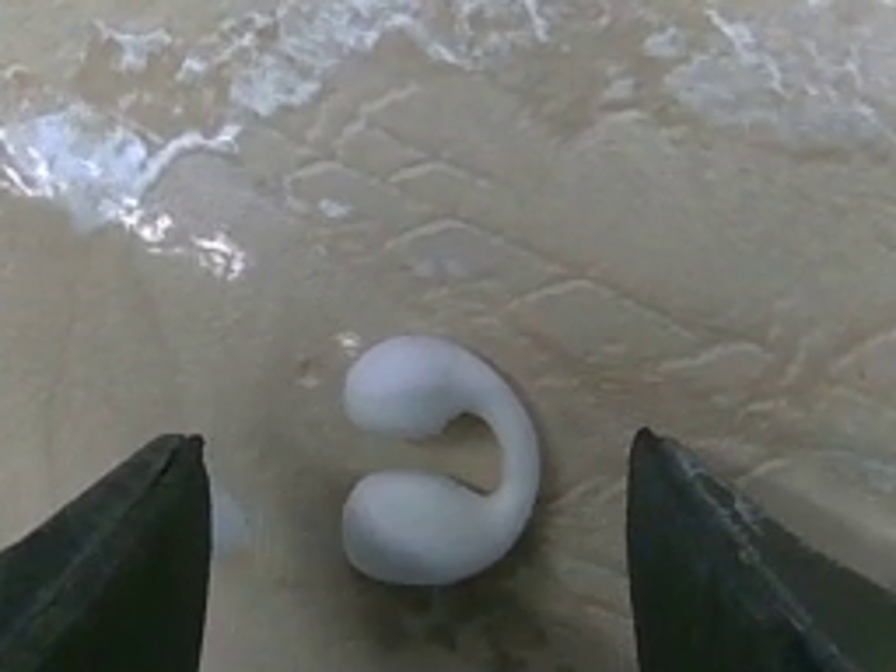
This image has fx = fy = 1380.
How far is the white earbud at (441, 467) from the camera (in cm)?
16.6
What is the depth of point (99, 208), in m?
0.173
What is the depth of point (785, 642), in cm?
8.8
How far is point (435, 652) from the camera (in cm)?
16.7
